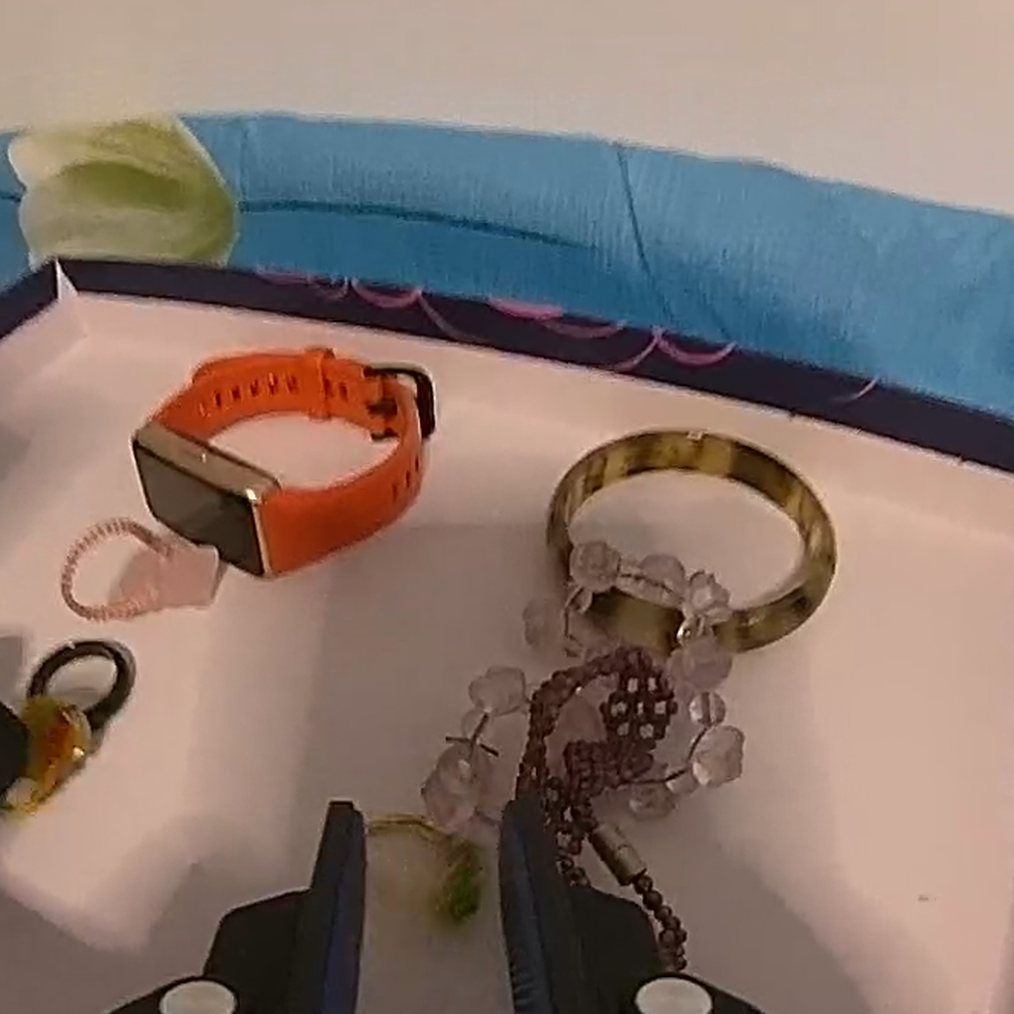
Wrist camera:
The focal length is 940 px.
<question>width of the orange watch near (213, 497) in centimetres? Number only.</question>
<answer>6</answer>
